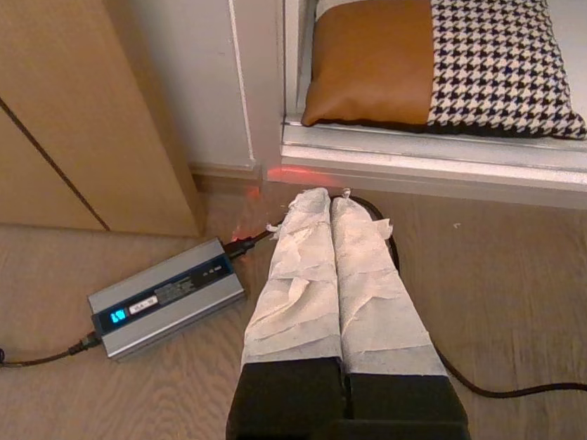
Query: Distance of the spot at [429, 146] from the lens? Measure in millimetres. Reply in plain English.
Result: The distance from the camera to the spot at [429, 146] is 769mm.
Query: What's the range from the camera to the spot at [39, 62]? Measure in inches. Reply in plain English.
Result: From where the picture was taken, the spot at [39, 62] is about 16.4in away.
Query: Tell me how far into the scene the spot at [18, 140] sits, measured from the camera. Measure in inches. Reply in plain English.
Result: From where the picture was taken, the spot at [18, 140] is about 20.8in away.
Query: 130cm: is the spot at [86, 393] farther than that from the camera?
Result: no
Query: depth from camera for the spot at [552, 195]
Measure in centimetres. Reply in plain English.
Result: Measured from the camera, the spot at [552, 195] is 77.7cm away.
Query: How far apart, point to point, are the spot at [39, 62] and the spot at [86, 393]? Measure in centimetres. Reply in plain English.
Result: The segment joining the spot at [39, 62] and the spot at [86, 393] has a length of 47.4cm.
